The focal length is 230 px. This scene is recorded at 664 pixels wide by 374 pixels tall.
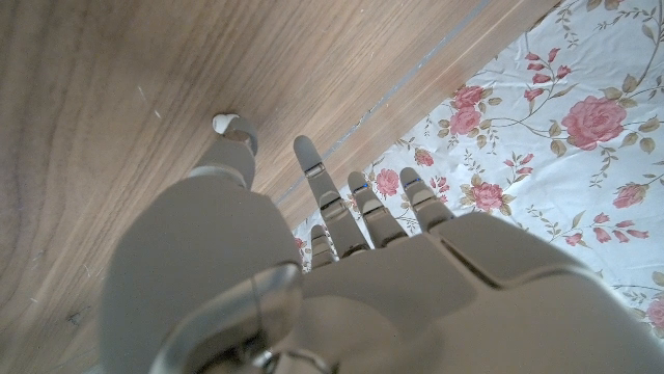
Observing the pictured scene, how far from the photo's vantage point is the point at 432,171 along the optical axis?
1.769 ft

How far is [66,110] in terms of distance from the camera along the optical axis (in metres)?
0.11

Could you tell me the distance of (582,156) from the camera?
42.4 centimetres

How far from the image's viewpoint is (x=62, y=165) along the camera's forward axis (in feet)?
0.43

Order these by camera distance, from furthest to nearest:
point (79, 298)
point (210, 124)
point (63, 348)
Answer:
point (63, 348), point (79, 298), point (210, 124)

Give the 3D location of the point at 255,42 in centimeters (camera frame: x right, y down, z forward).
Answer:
(-4.2, -8.3, 13.8)

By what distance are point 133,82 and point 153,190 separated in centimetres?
10.0

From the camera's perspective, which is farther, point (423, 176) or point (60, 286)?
point (423, 176)

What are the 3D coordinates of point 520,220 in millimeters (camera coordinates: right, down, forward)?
(399, 54, 476)

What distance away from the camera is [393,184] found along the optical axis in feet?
1.91

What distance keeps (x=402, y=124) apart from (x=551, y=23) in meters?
0.32

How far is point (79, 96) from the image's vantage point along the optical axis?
4.29 inches

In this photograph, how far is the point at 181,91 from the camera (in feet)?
0.45

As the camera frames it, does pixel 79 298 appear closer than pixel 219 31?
No

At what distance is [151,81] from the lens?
122mm

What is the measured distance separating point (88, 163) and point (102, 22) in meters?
0.08

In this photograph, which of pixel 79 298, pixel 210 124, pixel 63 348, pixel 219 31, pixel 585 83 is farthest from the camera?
pixel 585 83

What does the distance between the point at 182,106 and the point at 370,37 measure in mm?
156

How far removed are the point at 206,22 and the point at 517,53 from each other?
0.59 meters

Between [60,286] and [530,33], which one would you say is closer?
[60,286]

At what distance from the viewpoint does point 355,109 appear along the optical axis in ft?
0.95

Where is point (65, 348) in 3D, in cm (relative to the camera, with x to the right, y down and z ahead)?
(-42.2, 23.2, 37.4)

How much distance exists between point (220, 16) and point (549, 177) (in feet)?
1.94
